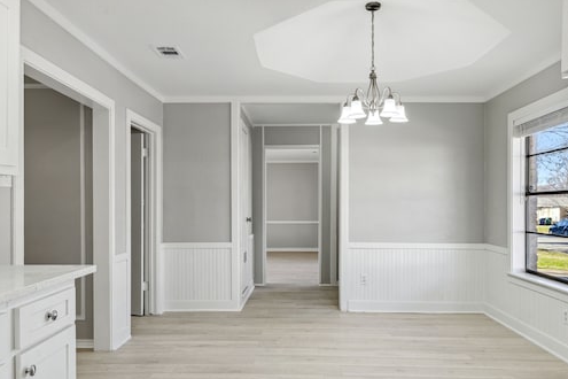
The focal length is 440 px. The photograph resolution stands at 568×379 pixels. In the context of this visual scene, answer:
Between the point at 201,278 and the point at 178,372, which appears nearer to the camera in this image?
the point at 178,372

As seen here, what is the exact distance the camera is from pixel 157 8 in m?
2.81

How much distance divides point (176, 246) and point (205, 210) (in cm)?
53

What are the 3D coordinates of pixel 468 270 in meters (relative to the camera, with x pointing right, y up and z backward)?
(2.09, -0.92, -4.94)

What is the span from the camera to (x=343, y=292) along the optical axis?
5048 millimetres

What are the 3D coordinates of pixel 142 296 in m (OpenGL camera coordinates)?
(-1.54, -1.17, -4.82)

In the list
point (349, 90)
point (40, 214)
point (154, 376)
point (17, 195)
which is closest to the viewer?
point (17, 195)

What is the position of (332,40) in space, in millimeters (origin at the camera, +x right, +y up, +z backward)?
(386, 1182, -3563)

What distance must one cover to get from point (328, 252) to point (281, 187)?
559 cm

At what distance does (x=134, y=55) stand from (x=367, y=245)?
3.11 m

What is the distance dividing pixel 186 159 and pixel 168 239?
0.94m

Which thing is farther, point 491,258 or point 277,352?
point 491,258

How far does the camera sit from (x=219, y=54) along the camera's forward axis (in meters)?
3.64

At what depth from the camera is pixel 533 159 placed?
416cm

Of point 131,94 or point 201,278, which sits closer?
point 131,94

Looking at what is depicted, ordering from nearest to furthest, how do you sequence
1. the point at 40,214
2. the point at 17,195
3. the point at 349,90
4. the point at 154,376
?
1. the point at 17,195
2. the point at 154,376
3. the point at 40,214
4. the point at 349,90

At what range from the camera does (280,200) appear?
1209 centimetres

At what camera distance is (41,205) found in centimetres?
381

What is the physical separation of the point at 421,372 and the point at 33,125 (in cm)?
370

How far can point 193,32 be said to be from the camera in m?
3.20

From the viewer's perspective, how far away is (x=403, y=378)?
3018 mm

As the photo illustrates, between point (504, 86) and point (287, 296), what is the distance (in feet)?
11.6

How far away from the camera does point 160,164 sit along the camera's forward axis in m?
5.00
